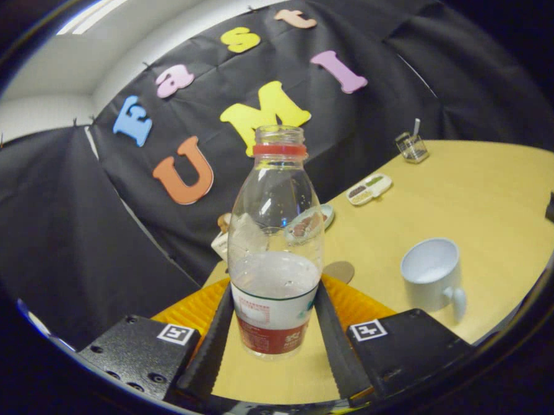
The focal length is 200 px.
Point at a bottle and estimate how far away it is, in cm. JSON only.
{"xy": [275, 242], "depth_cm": 9.5}
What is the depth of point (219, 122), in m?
0.868
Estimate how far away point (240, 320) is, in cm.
11.2
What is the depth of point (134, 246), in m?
0.825
